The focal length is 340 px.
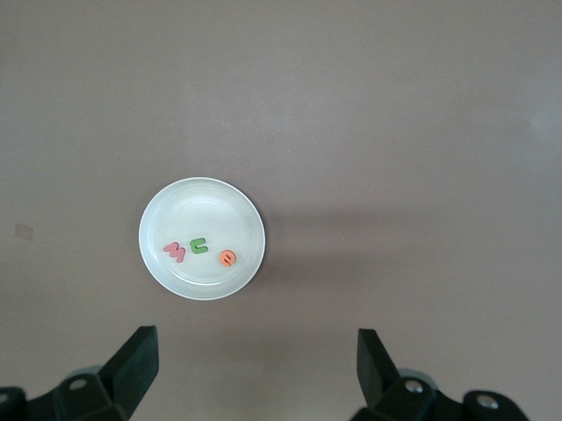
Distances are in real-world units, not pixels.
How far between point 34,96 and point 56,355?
0.437m

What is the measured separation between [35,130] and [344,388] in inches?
26.40

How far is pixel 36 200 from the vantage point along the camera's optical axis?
0.549 meters

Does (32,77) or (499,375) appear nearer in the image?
(32,77)

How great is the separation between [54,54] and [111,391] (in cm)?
58.2

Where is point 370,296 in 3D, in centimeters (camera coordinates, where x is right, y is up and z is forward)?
(14.6, -14.2, 57.1)

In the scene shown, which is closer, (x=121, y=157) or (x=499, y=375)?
(x=121, y=157)

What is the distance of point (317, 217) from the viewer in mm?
552

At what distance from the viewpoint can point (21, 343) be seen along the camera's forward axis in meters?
0.586

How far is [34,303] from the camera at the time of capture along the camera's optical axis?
22.66 inches

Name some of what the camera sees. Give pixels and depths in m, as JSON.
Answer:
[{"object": "beige plate", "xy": [203, 202], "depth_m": 0.545}]

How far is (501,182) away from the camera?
0.543m

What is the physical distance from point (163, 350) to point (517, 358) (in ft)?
2.019

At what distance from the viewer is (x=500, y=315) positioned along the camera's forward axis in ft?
1.886

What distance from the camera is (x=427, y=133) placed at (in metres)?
0.532

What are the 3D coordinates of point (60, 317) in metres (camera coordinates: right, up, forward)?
(-0.384, -0.183, 0.579)

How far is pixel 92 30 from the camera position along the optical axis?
51.0cm
